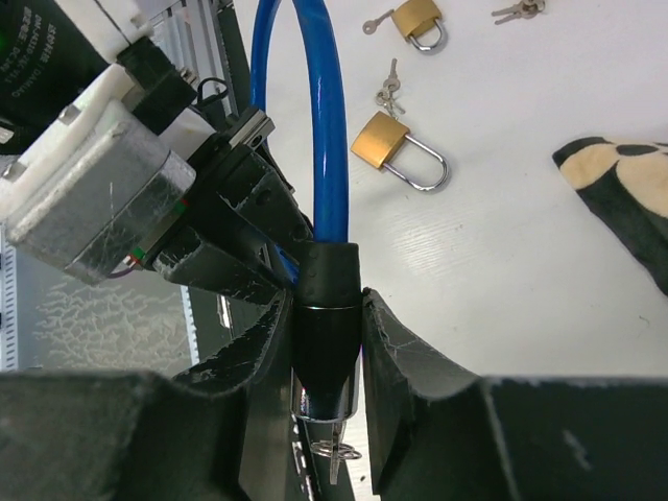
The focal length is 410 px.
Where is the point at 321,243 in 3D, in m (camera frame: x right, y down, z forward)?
(-0.004, -0.003, 0.135)

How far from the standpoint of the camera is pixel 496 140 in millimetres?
428

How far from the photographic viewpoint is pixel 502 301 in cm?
39.6

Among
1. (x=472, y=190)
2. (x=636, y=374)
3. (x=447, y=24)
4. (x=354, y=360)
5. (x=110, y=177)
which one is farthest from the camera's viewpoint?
(x=447, y=24)

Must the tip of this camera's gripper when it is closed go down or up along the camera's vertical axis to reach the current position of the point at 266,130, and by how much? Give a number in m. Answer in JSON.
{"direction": "up", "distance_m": 0.065}

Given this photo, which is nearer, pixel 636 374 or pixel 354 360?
pixel 354 360

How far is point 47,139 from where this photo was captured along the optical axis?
9.8cm

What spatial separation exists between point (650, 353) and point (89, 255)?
0.42 metres

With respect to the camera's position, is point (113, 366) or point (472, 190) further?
point (113, 366)

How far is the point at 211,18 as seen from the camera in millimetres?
625

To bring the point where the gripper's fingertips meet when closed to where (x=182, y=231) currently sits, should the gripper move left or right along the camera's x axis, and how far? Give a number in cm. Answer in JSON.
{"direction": "left", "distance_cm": 5.4}

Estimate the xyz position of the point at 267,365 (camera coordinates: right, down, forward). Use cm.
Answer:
(-1.3, 2.3, 8.1)

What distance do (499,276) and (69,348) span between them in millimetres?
606

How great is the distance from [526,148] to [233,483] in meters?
0.43

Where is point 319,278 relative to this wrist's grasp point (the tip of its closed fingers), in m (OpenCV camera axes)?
(-0.003, -0.008, -0.018)

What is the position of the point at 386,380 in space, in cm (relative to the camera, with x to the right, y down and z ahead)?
(1.0, 2.4, 7.5)

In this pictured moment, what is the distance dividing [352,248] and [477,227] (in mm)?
316

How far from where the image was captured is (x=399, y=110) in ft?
1.56

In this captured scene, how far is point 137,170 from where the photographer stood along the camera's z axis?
0.316 feet

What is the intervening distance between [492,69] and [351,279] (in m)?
0.41

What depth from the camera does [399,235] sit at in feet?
1.47

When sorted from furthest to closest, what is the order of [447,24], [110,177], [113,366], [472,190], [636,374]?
1. [113,366]
2. [447,24]
3. [472,190]
4. [636,374]
5. [110,177]

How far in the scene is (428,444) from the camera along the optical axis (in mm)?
55

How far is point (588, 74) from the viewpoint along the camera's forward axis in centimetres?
40.5

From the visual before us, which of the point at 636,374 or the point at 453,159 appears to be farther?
the point at 453,159

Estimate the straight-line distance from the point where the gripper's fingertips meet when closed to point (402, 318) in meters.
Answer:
0.30

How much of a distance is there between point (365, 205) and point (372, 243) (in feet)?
0.15
